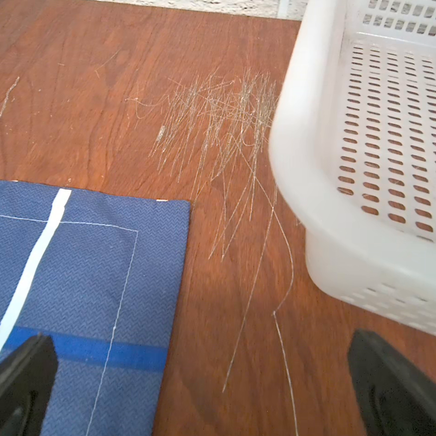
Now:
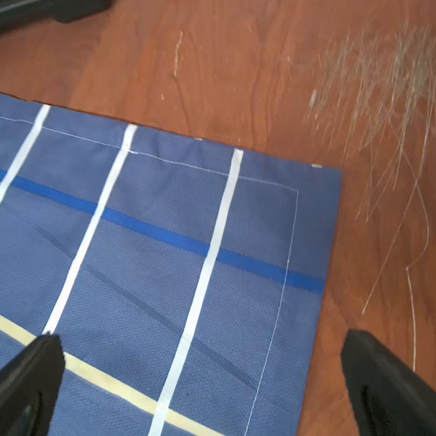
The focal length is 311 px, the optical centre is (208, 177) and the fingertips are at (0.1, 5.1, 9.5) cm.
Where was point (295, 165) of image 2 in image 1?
[136, 202]
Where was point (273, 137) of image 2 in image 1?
[113, 174]
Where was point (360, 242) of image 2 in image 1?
[216, 288]
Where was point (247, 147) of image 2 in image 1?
[78, 186]
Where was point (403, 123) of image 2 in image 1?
[253, 152]
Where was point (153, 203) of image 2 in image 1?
out of view
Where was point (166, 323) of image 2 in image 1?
out of view
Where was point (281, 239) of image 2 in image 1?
[108, 298]
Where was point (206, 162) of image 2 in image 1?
[18, 207]
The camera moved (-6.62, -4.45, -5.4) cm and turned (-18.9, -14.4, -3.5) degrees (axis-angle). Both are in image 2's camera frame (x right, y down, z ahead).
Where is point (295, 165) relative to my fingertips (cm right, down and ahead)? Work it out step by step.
Same point in image 1: (136, 202)
Lens distortion: small
With the camera's turn undone = (136, 202) rotated by (18.9, 14.4, 3.5) degrees = (217, 96)
Parallax in x = 217 - 295 = -78 px
Pixels from centre = 217 - 208 = 9 px
Depth = (focal length * move right - pixels from centre * move ahead) / parallax = (311 * (-6.62) - 9 * (-5.4)) / (-78) = (-2058.82 - (-48.6)) / (-78) = -2010.22 / (-78) = 25.8 cm
Right of the camera = (x - centre x) * depth / focal length = (295 - 208) * 25.8 / 311 = 7.2 cm
Down from the camera = (y - centre y) * depth / focal length = (165 - 177) * 25.8 / 311 = -1.0 cm
Offset = (right, down, depth) - fingertips = (7.2, -1.0, 25.8) - (0.1, 5.1, 9.5) = (7.1, -6.1, 16.3) cm
Between the fingers? no
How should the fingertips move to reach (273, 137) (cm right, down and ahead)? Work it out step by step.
Same point in image 1: (113, 174)
Lens distortion: small
With the camera's turn undone = (113, 174) rotated by (18.9, 14.4, 3.5) degrees = (195, 66)
Parallax in x = 195 - 273 = -78 px
Pixels from centre = 195 - 208 = -13 px
Depth = (focal length * move right - pixels from centre * move ahead) / parallax = (311 * (-6.62) - (-13) * (-5.4)) / (-78) = (-2058.82 - 70.2) / (-78) = -2129.02 / (-78) = 27.3 cm
Right of the camera: about 5.8 cm
Down from the camera: about -3.3 cm
Offset = (right, down, depth) - fingertips = (5.8, -3.3, 27.3) - (0.1, 5.1, 9.5) = (5.7, -8.4, 17.8) cm
Between the fingers? no
